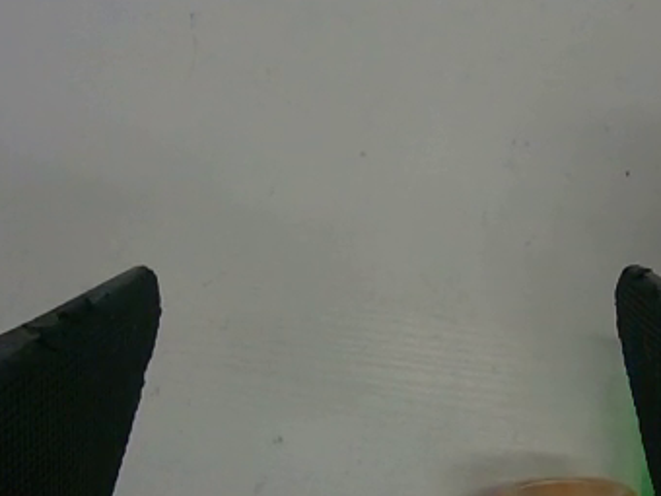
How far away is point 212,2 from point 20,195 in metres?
0.15

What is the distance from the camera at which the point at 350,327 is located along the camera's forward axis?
0.39 m

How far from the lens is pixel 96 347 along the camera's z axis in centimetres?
13.8

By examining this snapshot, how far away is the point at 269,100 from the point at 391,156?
74mm

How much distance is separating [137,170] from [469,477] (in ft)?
0.75

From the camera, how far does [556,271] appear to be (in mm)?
405

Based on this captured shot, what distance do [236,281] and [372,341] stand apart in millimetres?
75

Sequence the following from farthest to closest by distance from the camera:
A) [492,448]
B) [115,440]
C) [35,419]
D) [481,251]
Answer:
[481,251]
[492,448]
[115,440]
[35,419]

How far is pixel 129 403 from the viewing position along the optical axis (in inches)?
5.95

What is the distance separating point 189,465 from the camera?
0.37 m

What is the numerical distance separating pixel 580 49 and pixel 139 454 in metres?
0.33

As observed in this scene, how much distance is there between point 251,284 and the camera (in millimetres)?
392

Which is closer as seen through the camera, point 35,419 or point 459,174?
point 35,419

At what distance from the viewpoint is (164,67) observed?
1.375 ft

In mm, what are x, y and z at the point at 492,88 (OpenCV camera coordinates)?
(95, -93, 431)

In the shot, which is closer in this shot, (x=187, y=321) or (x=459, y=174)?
(x=187, y=321)

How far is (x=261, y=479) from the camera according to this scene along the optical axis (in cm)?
36.9

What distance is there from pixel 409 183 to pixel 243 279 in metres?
0.10

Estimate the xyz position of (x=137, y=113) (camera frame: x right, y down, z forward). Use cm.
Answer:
(-10.1, -7.1, 41.1)

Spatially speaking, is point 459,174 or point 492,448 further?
point 459,174

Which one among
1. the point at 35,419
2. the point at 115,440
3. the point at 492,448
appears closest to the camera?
the point at 35,419

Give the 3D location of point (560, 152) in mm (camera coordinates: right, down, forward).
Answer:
(133, -55, 423)

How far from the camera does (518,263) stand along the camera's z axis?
40.4 centimetres
